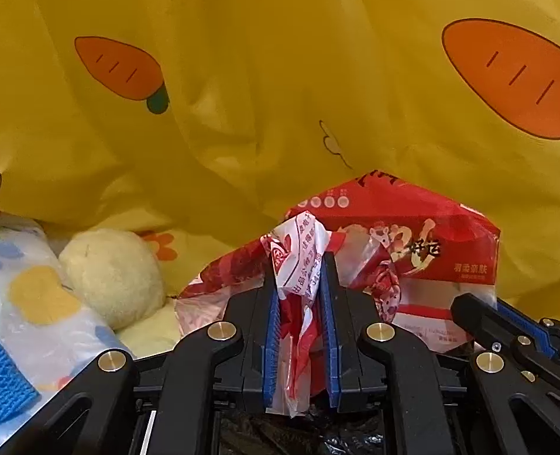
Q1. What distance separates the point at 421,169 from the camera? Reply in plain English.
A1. Looking through the camera, the point at 421,169 is about 13.3 inches away.

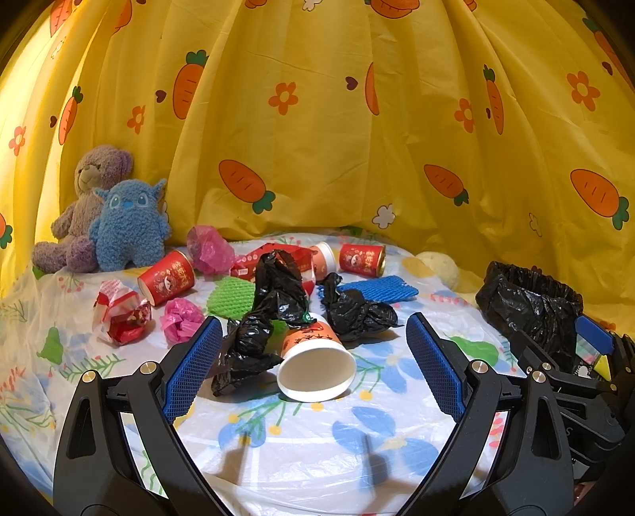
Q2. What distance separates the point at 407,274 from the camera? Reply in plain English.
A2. Looking through the camera, the point at 407,274 is about 19.0 inches away.

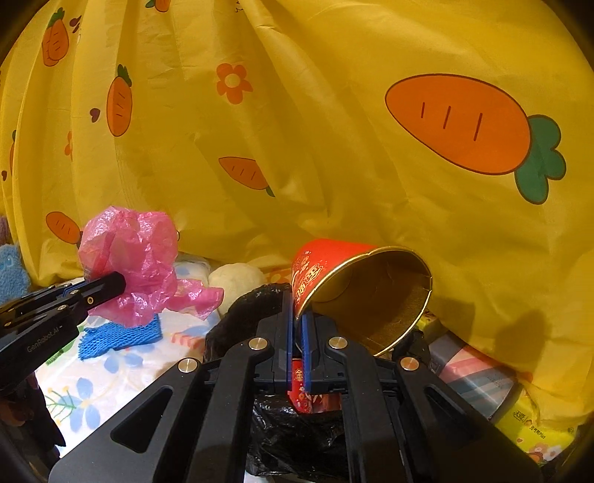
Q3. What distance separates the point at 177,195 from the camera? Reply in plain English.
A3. Looking through the camera, the point at 177,195 is about 18.2 inches away.

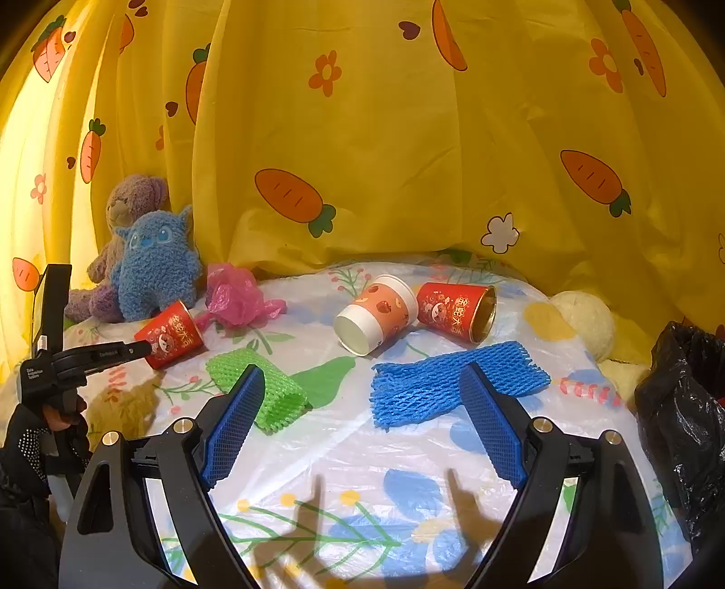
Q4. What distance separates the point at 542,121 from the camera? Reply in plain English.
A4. Looking through the camera, the point at 542,121 is about 13.1 inches away.

